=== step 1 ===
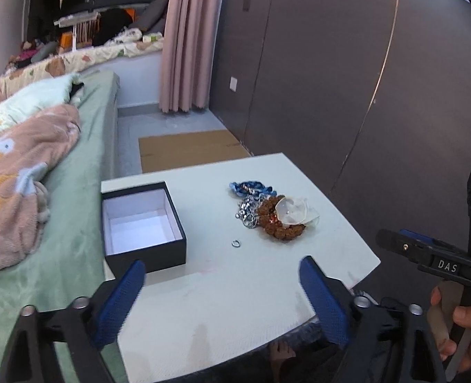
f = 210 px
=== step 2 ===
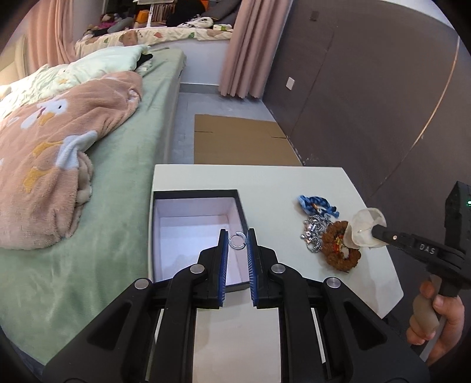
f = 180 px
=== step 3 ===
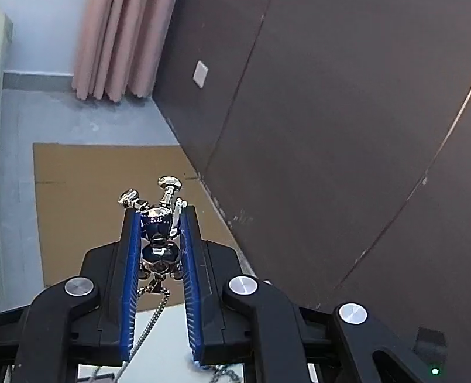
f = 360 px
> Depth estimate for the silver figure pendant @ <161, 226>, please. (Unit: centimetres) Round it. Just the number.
12
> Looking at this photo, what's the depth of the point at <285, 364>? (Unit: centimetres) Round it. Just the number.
6
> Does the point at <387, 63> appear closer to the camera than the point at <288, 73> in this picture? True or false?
true
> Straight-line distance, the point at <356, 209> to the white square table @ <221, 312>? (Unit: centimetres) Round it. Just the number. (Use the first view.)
71
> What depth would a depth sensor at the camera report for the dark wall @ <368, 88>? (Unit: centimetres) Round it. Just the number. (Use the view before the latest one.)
58
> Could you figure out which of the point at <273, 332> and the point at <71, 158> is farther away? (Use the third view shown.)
point at <71, 158>
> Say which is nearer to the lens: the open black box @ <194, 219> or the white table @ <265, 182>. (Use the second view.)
open black box
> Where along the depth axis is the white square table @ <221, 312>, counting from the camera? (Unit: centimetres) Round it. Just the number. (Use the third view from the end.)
24
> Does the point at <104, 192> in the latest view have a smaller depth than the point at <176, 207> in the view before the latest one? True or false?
false
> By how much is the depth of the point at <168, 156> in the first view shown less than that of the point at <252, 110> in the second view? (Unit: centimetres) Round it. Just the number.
26
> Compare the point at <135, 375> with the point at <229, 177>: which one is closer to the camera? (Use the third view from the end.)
point at <135, 375>
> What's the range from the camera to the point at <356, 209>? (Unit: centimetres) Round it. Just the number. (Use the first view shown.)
74
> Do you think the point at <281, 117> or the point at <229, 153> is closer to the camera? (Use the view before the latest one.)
point at <229, 153>
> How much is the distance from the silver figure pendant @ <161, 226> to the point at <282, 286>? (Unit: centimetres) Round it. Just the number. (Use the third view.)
110
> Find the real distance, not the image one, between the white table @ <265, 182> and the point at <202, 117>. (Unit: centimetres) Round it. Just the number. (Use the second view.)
113
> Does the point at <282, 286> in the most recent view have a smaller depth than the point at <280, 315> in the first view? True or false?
false
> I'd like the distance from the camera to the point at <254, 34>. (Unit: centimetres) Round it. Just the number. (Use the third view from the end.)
106
